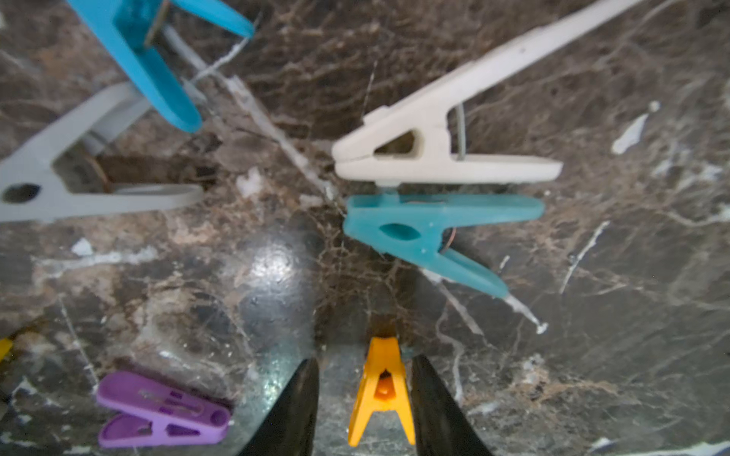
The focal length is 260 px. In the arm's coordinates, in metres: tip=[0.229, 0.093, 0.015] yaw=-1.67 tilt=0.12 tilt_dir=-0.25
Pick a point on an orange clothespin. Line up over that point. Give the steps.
Orange clothespin: pixel (381, 390)
Spot straight below the gripper: (364, 372)
Gap right in the picture ≈ 0.006 m
Gap up in the picture ≈ -0.006 m
Picture right, in the arm's axes = (cos(yaw), sin(yaw)) = (cos(-1.67), sin(-1.67)) = (-0.099, -0.995)
Picture up, in the arm's axes = (-sin(yaw), cos(yaw)) = (0.995, -0.099)
Move = gap right × picture right + gap up × picture up = 0.006 × (-0.099, -0.995) + (-0.006) × (0.995, -0.099) = (-0.007, -0.005) m
New position = tip + move = (0.229, 0.093) + (-0.007, -0.005) = (0.222, 0.088) m
Length of the move = √((-0.007)² + (-0.005)²) = 0.009 m
Lined up already (within 0.02 m)? 0.009 < 0.02, so yes
